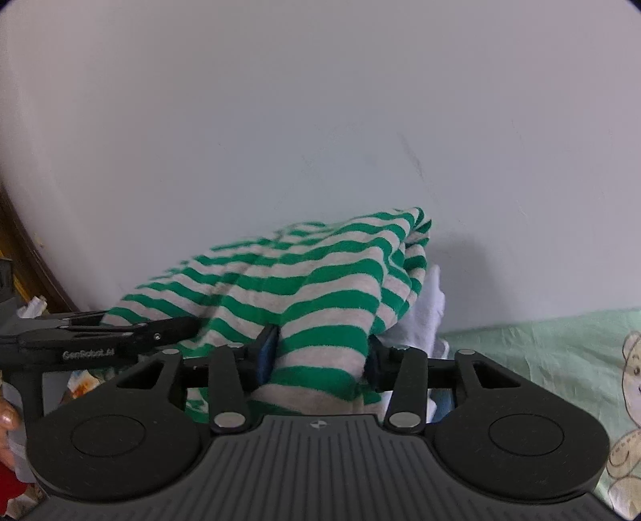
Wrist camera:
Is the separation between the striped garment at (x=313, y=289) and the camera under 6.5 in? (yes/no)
Yes

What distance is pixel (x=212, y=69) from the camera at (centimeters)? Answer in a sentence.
In this image, the depth of pixel (x=212, y=69) is roughly 25.9 cm.

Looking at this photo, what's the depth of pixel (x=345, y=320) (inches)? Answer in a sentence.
Relative to the camera, pixel (x=345, y=320) sits at a depth of 4.2 in.

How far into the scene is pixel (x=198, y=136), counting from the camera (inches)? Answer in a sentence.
Measured from the camera, pixel (x=198, y=136) is 12.5 in away.

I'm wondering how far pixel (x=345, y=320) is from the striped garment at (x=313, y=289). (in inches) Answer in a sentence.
The segment joining the striped garment at (x=313, y=289) and pixel (x=345, y=320) has a length of 0.9 in.

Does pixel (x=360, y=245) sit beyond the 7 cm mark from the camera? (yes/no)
Yes

